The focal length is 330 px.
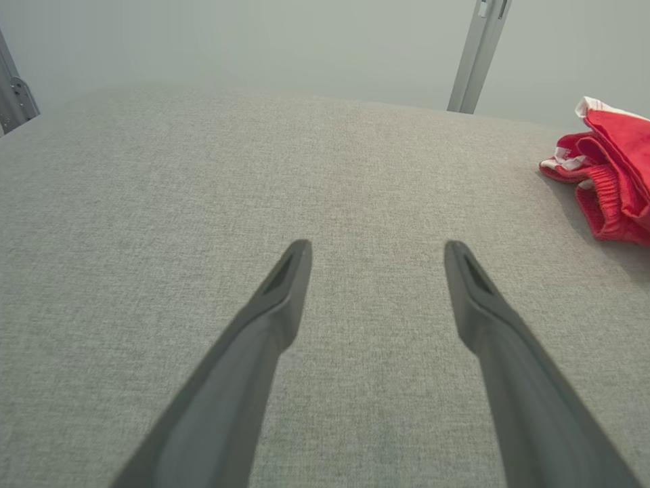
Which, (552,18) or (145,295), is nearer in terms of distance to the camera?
(145,295)

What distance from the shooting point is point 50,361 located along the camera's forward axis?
16.3 centimetres

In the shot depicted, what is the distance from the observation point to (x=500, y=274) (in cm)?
20.5

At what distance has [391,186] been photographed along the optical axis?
0.874 feet

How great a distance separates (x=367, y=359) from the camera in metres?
0.168

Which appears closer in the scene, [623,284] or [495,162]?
[623,284]

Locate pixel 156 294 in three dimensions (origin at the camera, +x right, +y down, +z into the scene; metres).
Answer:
(-0.089, 0.027, 0.188)

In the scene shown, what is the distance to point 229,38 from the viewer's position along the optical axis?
2.098 feet

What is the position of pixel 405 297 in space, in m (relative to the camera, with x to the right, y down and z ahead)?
(0.048, 0.032, 0.193)

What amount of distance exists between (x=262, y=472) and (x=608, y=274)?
24.9 cm

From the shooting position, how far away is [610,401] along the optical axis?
0.506 feet

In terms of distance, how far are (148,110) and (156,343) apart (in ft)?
0.872

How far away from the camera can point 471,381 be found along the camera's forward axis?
161mm

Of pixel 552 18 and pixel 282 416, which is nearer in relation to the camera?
pixel 282 416

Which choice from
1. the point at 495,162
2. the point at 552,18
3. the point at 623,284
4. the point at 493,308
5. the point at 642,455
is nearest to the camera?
the point at 493,308

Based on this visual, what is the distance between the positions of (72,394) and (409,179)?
250 millimetres

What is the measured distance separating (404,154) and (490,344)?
0.257m

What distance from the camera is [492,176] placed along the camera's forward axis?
0.288 meters

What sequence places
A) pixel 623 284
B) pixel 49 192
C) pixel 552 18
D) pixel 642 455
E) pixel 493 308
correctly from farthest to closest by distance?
pixel 552 18
pixel 49 192
pixel 623 284
pixel 642 455
pixel 493 308

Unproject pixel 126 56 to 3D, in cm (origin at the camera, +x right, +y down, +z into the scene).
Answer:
(-38.6, -36.5, 66.5)

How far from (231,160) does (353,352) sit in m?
0.188

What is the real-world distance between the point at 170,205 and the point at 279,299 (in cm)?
18.1

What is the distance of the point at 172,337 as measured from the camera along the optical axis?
0.173 meters
